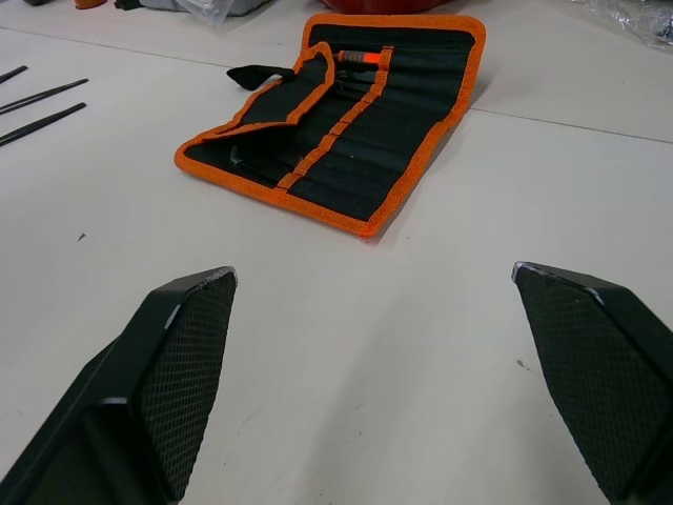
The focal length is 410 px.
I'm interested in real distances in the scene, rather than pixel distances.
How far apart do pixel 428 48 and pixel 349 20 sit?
3.11 inches

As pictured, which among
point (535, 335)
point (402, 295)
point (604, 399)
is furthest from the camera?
point (402, 295)

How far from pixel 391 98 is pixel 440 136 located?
0.219 ft

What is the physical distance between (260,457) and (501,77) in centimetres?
32.1

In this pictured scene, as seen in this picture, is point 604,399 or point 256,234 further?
point 256,234

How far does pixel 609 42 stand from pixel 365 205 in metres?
0.283

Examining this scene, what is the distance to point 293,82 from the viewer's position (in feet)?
1.152

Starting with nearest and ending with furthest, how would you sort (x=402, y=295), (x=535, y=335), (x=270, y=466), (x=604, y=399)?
(x=604, y=399), (x=535, y=335), (x=270, y=466), (x=402, y=295)

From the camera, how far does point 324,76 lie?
34.1 centimetres

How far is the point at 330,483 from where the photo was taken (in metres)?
0.146

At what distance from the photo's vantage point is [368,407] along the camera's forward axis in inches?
6.41

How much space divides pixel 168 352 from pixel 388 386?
12.0cm

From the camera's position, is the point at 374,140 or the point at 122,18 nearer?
the point at 374,140

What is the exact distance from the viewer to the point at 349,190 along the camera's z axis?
0.820 feet

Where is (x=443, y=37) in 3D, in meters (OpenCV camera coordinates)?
(0.077, -0.155, 0.306)

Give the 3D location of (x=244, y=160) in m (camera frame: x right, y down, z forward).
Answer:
(-0.064, -0.059, 0.284)

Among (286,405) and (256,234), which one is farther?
(256,234)

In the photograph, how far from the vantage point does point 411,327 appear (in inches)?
7.30

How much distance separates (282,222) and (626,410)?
20.2 cm

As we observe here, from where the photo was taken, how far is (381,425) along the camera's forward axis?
0.157 meters

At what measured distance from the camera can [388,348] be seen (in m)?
0.180

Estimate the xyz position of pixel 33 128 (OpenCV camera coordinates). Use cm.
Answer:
(-27.4, -10.6, 36.9)

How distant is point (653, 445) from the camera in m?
0.060
